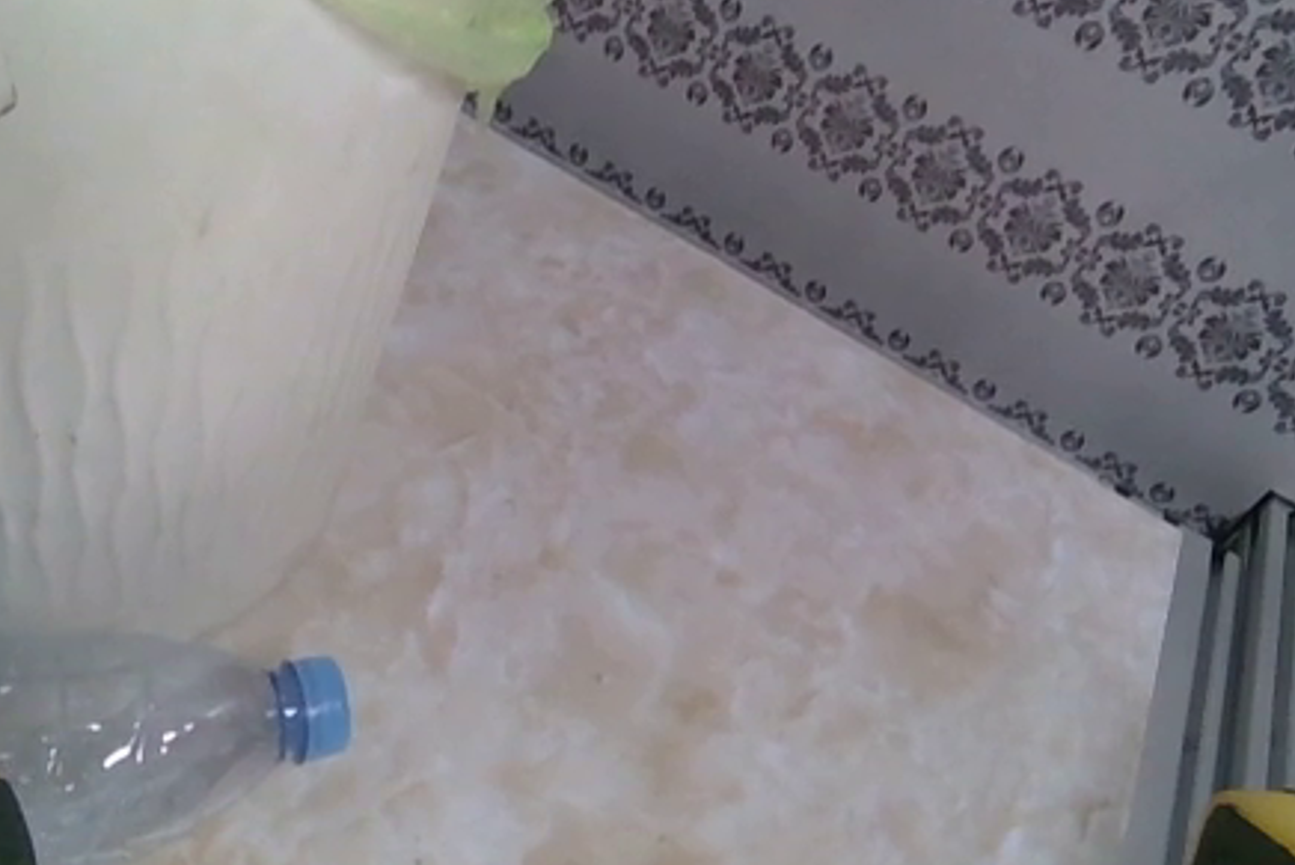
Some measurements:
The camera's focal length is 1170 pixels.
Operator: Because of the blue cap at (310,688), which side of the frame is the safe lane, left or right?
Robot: right
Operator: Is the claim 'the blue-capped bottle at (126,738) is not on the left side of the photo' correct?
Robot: no
